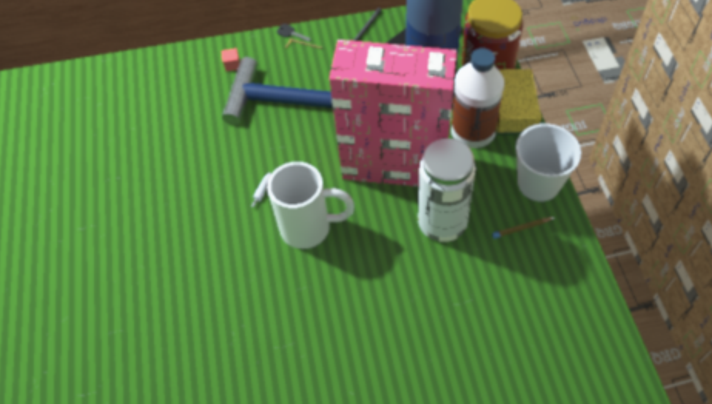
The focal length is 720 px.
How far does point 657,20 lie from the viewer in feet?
4.250

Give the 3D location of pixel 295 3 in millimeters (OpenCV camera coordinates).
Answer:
(-133, -437, 1589)

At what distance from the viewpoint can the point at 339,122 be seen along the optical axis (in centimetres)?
90.5

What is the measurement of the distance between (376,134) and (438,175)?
0.122 meters

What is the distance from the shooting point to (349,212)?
93.3cm

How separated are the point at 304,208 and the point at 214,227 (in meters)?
0.167

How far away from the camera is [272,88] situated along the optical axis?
1.078m

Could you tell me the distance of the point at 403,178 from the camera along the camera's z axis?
993 millimetres

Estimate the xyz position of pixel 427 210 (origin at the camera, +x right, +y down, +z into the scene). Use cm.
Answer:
(9.0, 1.0, 90.2)

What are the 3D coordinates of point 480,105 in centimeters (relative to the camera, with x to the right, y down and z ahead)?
(16.7, -13.0, 95.1)

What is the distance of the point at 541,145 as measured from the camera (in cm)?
97.6

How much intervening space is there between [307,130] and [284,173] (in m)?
0.167

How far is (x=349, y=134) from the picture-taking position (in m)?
0.925

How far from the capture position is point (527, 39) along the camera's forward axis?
78.57 inches

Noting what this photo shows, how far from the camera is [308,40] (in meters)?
1.157
